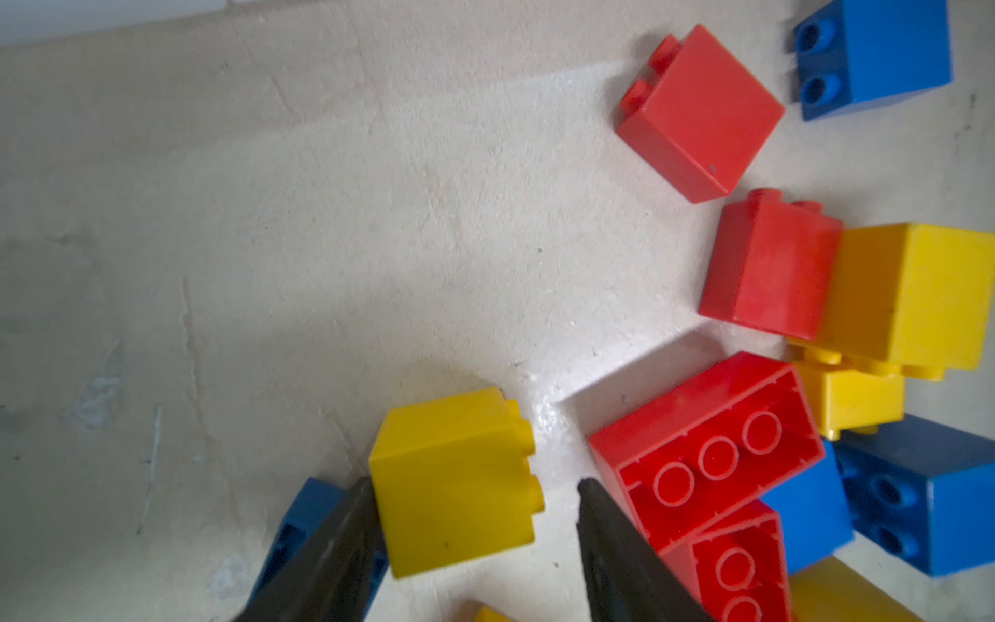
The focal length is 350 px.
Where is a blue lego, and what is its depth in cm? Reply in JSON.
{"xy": [872, 48], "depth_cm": 11.2}
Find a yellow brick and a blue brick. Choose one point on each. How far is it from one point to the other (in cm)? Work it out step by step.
Yellow brick: pixel (457, 489), depth ≈ 8.5 cm
Blue brick: pixel (806, 499), depth ≈ 12.1 cm
Offset in the image plane ≈ 12.1 cm
Depth offset = 12.1 − 8.5 = 3.6 cm
Total distance = √(offset in the image plane² + depth offset²) = √(12.1² + 3.6²) = 12.6 cm
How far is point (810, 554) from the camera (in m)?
0.123
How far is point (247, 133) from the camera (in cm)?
10.9
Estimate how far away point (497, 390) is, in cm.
11.8
